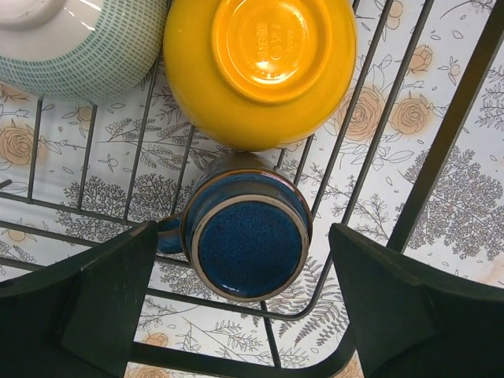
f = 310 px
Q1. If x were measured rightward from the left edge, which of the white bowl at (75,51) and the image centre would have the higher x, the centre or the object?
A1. the centre

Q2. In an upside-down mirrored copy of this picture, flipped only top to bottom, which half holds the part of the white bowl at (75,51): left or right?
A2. left

